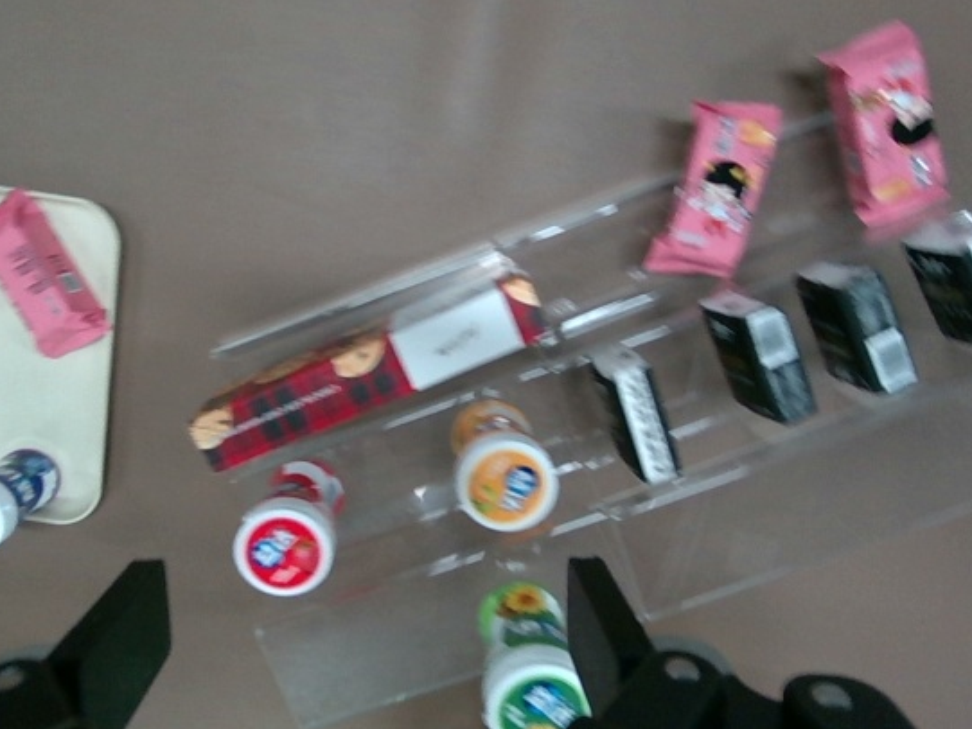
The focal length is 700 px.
### Aligning with the green-lidded cup located at (532, 686). Lateral correction? Vertical correction? Use a full sentence.
To point right at the green-lidded cup located at (532, 686), I need to shift 0.066 metres right and 0.148 metres down.

